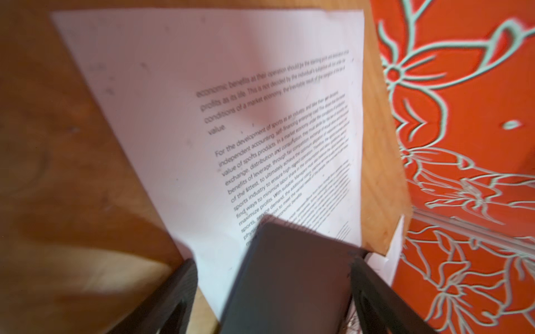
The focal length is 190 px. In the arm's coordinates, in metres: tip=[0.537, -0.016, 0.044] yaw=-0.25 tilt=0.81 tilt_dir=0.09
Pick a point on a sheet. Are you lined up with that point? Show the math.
Sheet: at (227, 94)
Where the gripper would land if lowered straight down: (236, 242)
Error right in the picture: about -0.003 m
Error up in the picture: about 0.080 m
Picture right, in the arm's axes = (cos(yaw), sin(yaw)) = (cos(-0.25), sin(-0.25)) = (0.969, -0.247)
Picture up, in the arm's axes = (-sin(yaw), cos(yaw)) = (0.247, 0.969)
Move = error right * picture right + error up * picture up = -0.003 * (0.969, -0.247) + 0.080 * (0.247, 0.969) = (0.017, 0.078) m
Target = tip + move = (0.537, -0.016) + (0.017, 0.078) = (0.554, 0.062) m
Length of the move = sqrt(0.017^2 + 0.078^2) = 0.080 m
Lined up (within 0.02 m)? 0.080 >= 0.02, so no
